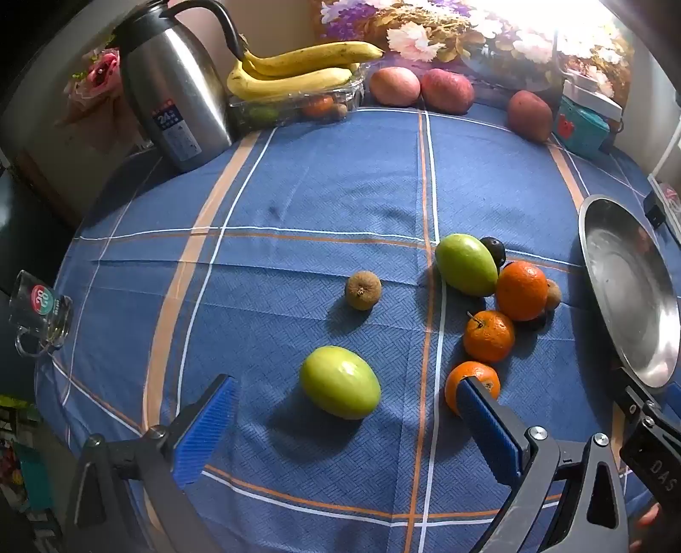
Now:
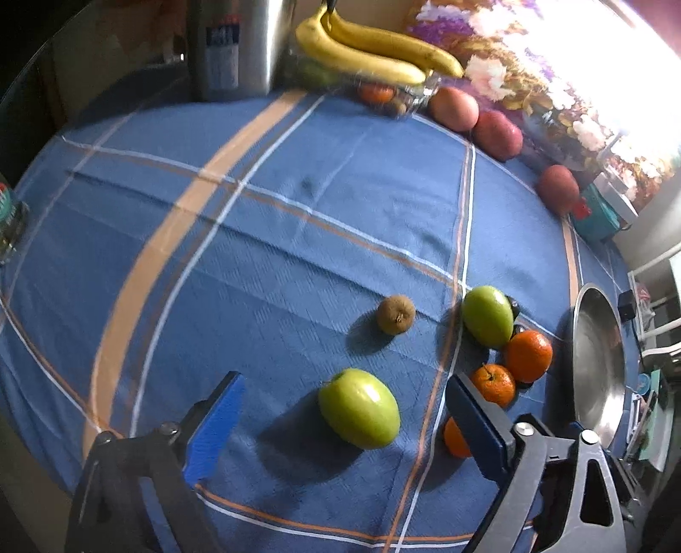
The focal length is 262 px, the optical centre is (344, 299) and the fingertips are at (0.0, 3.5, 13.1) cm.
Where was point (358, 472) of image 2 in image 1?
[360, 447]
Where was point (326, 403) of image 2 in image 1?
[302, 380]
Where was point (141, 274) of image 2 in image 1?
[165, 320]
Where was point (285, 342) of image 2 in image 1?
[275, 339]
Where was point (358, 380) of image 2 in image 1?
[324, 354]
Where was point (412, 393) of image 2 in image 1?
[400, 359]
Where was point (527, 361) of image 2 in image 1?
[516, 298]
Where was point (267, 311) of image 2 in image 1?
[258, 319]
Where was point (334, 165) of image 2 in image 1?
[293, 184]
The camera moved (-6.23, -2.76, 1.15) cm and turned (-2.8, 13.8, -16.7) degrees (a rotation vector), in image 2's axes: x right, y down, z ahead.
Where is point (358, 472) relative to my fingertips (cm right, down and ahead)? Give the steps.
Same point in image 1: (360, 447)
Lens distortion: significant, but it mostly cancels in the depth
Corrected for the turn = (360, 447) rotated by (2.8, -13.8, 16.7) degrees = (255, 424)
Disparity in x = 255 - 358 = -103 px
Pixels from centre = 255 - 344 = -89 px
Depth = (focal length * move right - pixels from centre * move ahead) / disparity = (262 * (-6.23) - (-89) * 1.15) / (-103) = (-1632.26 - (-102.35)) / (-103) = -1529.91 / (-103) = 14.9 cm
Right of the camera ≈ 0.9 cm
Down from the camera ≈ 11.8 cm
From the fingertips = (right, down, depth) - fingertips = (0.9, 11.8, 14.9) - (0.0, 3.5, 13.1) = (0.9, 8.3, 1.8) cm
Between the fingers? no
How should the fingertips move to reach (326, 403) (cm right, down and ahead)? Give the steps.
Same point in image 1: (302, 380)
Lens distortion: small
Corrected for the turn = (302, 380) rotated by (2.8, -13.8, 16.7) degrees = (213, 346)
Disparity in x = 213 - 326 = -113 px
Pixels from centre = 213 - 344 = -131 px
Depth = (focal length * move right - pixels from centre * move ahead) / disparity = (262 * (-6.23) - (-131) * 1.15) / (-113) = (-1632.26 - (-150.65)) / (-113) = -1481.61 / (-113) = 13.1 cm
Right of the camera ≈ -1.0 cm
Down from the camera ≈ 5.5 cm
From the fingertips = (right, down, depth) - fingertips = (-1.0, 5.5, 13.1) - (0.0, 3.5, 13.1) = (-1.0, 2.0, 0.0) cm
Between the fingers? no
